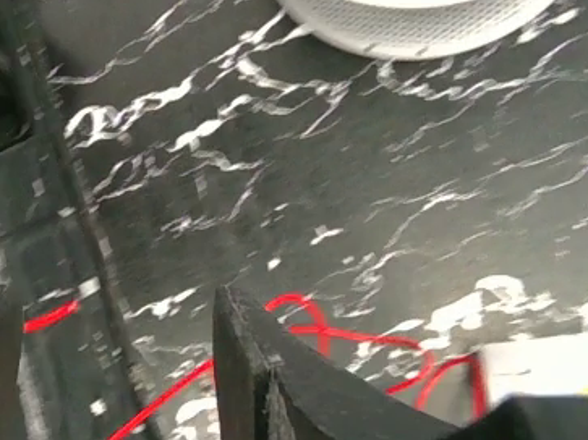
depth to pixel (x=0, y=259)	448 millimeters
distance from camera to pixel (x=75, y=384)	426 millimeters
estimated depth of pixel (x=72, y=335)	433 millimeters
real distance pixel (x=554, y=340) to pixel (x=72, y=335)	271 millimeters
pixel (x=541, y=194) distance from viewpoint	421 millimeters
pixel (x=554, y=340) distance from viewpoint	345 millimeters
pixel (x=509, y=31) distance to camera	439 millimeters
